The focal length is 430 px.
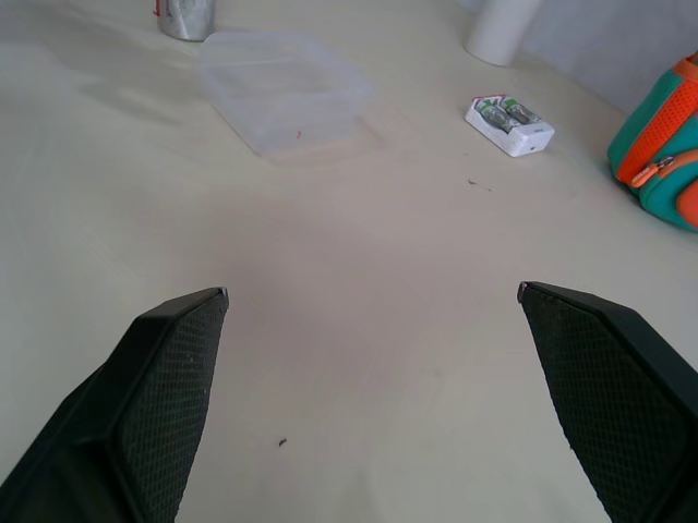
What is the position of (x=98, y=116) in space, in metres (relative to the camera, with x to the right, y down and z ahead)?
(-0.172, -0.102, 0.301)

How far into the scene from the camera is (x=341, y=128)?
0.35 metres

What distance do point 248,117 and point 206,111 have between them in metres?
0.04

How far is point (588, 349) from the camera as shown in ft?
0.25

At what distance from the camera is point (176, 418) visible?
71 millimetres

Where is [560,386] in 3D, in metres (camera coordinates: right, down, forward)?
(0.043, 0.025, 0.085)

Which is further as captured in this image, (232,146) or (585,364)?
(232,146)

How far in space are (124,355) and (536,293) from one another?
8.2 centimetres

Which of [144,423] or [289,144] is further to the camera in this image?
[289,144]

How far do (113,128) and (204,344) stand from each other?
0.884 feet

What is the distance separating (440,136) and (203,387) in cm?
37.6

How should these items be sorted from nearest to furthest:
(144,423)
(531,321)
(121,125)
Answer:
(144,423), (531,321), (121,125)

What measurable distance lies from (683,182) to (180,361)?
0.45 m

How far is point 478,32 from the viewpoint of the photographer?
0.60 metres

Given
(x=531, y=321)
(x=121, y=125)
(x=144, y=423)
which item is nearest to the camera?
(x=144, y=423)

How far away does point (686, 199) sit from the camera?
14.39 inches

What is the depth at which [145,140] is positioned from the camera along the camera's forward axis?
29.6 centimetres

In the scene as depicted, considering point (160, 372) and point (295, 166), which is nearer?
point (160, 372)

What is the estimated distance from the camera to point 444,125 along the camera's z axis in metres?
0.43

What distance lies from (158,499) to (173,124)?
30.1cm

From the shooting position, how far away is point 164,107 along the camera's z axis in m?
0.33

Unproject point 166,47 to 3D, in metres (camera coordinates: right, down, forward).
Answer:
(-0.162, -0.196, 0.392)

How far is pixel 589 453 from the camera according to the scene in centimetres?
7.4
